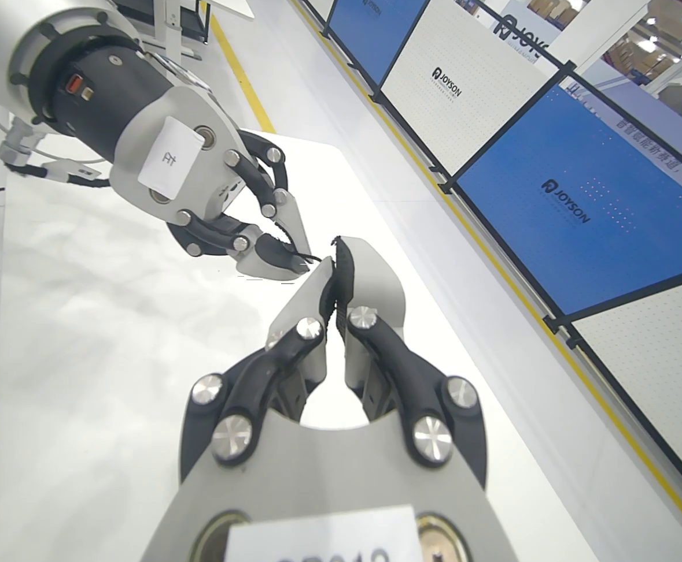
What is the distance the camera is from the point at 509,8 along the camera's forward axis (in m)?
2.26

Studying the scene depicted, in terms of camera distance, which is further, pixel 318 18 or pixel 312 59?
pixel 318 18

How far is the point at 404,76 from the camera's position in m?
2.42

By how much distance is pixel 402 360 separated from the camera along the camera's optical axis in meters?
0.08

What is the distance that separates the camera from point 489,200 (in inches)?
84.75

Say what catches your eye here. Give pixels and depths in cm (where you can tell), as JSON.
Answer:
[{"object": "thin black zip tie", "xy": [313, 257]}, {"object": "white table", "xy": [81, 316], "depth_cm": 26.5}]

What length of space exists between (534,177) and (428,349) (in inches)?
83.37

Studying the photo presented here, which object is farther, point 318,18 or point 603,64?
point 318,18

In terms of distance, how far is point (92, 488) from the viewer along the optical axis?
8.69 inches

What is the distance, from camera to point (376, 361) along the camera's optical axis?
0.08 meters

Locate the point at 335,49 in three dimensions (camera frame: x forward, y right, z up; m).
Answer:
(2.850, -0.044, 2.757)

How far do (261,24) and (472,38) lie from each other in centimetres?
198.1

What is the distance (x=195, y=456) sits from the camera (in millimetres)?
67

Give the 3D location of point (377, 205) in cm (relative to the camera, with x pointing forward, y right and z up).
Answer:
(176.5, 26.8, 52.9)

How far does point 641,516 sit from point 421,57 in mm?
3563

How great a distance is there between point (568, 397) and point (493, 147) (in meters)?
1.85

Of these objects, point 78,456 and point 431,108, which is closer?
point 78,456

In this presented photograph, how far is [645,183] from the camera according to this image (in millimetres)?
1489
